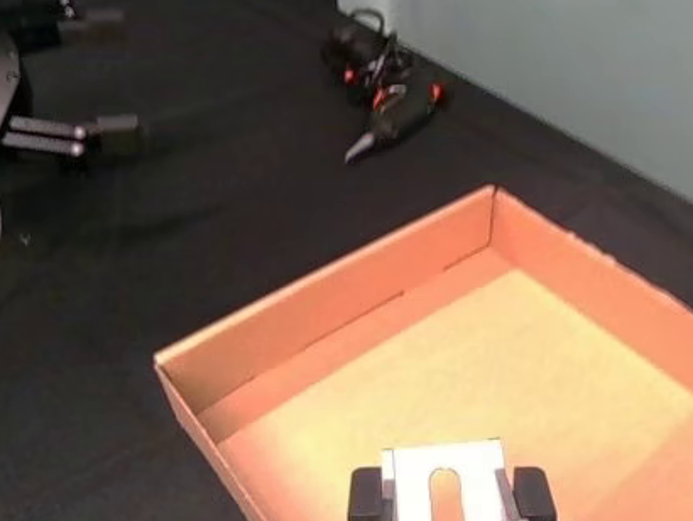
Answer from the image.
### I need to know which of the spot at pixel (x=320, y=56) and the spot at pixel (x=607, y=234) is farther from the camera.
It's the spot at pixel (x=320, y=56).

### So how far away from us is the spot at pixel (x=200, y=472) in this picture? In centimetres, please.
I'd say 29.1 cm.

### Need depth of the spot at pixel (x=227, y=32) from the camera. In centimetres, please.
The depth is 64.9 cm.

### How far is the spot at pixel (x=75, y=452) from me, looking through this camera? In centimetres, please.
Approximately 30.2 cm.

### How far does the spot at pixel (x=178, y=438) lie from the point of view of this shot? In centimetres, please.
Its depth is about 30.5 cm.

